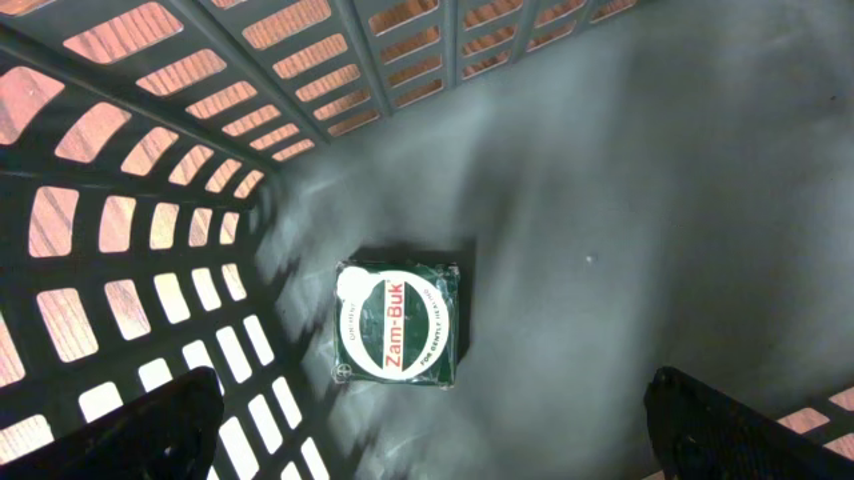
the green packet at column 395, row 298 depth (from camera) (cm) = 22.1
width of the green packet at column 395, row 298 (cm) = 6.2
